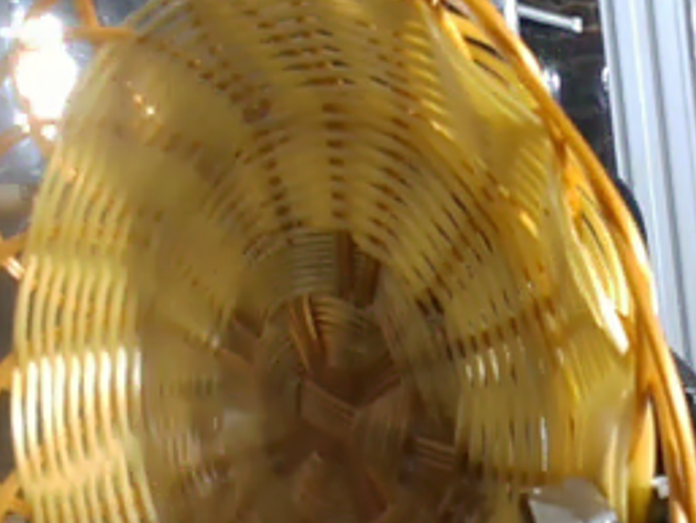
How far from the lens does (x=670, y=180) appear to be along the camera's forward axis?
0.756 meters

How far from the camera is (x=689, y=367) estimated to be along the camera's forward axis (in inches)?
30.00

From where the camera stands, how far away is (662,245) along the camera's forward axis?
2.441 feet

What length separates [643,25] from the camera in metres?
0.740

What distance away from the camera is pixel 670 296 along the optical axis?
74.8 cm

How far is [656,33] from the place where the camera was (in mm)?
750

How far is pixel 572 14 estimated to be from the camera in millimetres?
681
